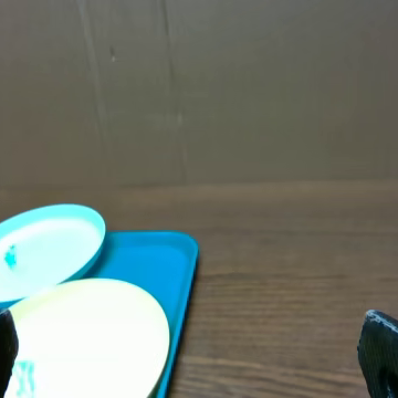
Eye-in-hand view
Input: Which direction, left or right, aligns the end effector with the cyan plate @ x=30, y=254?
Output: left
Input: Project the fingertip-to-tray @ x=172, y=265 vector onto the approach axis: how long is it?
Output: approx. 11.1 inches
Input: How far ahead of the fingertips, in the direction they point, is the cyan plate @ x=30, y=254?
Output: approx. 13.0 inches
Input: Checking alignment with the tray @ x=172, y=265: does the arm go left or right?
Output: left
